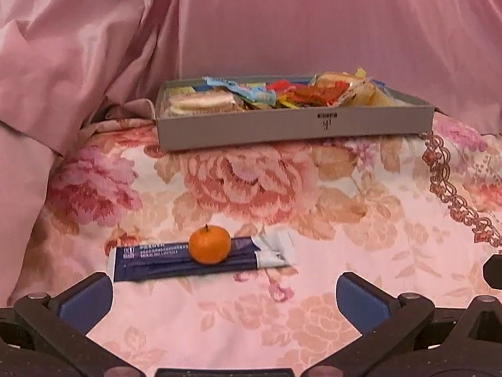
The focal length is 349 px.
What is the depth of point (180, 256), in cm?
30.6
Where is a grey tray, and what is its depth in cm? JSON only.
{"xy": [294, 129], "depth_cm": 36.6}
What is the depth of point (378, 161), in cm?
38.9
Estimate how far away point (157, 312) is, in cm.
25.8
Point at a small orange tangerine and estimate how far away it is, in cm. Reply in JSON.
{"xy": [210, 243], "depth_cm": 28.7}
